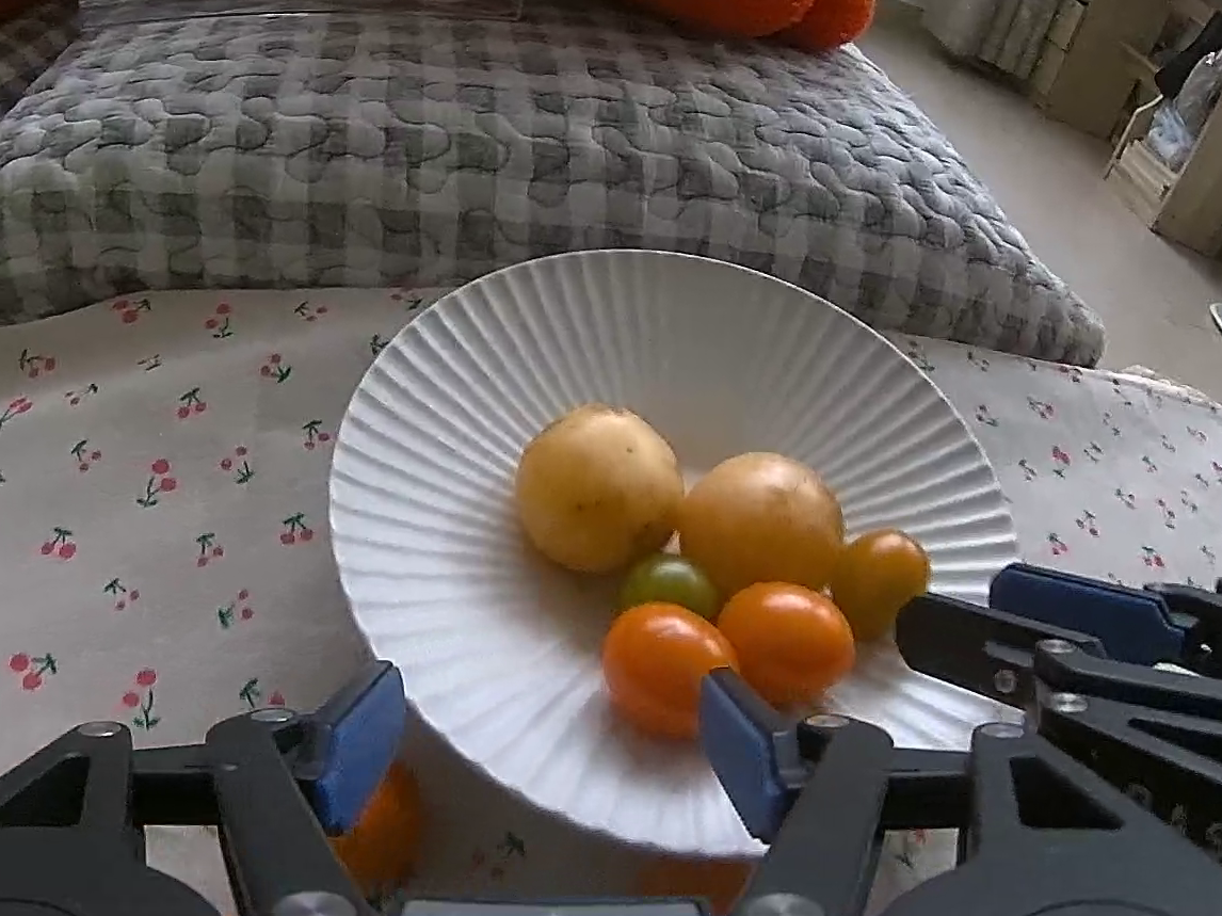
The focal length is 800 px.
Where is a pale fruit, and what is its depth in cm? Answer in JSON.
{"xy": [595, 479], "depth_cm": 22.0}
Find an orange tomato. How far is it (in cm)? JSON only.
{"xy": [790, 638], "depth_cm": 19.6}
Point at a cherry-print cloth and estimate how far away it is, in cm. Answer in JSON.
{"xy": [74, 517], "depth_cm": 23.9}
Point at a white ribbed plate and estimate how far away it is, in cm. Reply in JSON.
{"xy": [732, 358], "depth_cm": 28.3}
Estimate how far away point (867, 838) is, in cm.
7.1
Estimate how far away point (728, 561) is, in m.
0.22
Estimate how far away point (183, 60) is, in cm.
29.9
